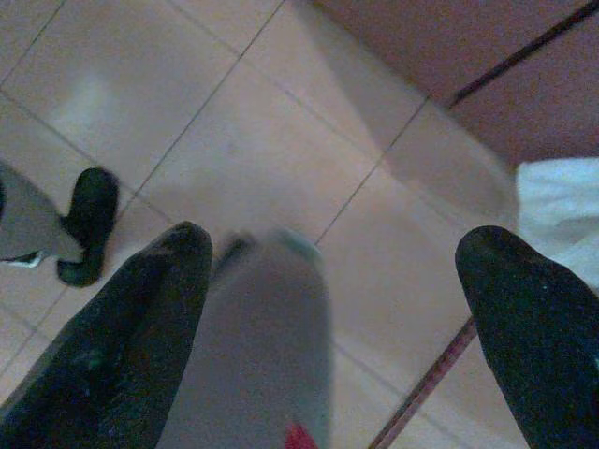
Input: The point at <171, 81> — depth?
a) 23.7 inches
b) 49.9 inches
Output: a
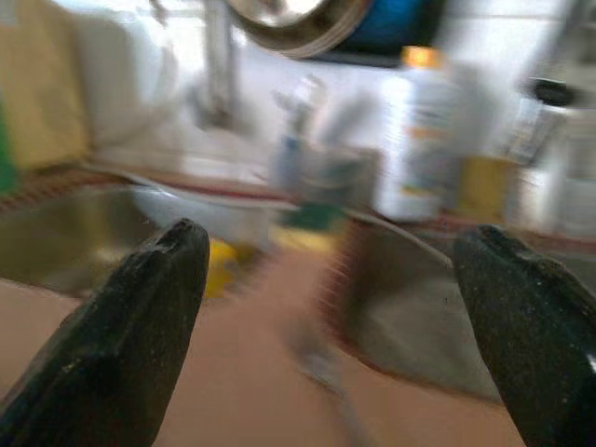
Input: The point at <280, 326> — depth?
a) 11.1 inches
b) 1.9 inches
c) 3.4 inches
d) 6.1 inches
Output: a
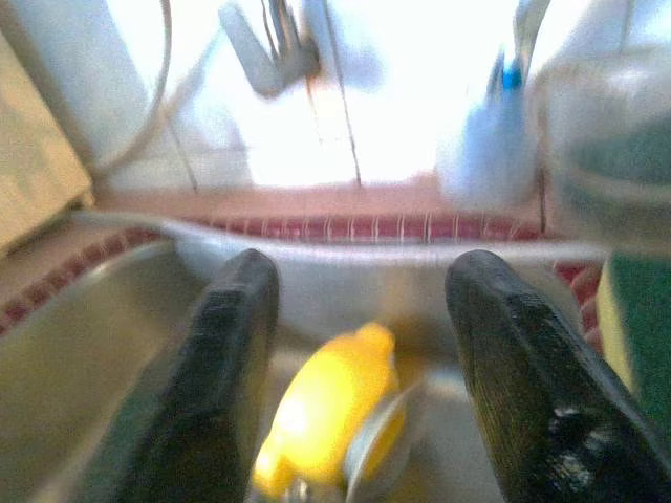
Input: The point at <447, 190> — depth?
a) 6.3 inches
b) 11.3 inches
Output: b
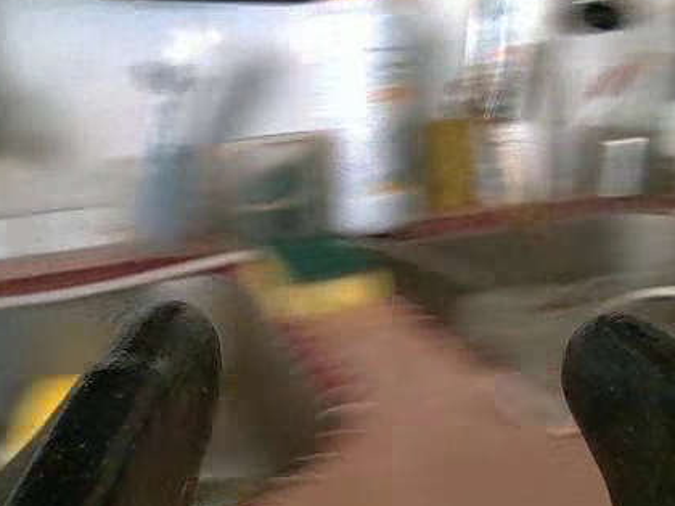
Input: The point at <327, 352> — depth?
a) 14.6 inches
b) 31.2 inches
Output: a
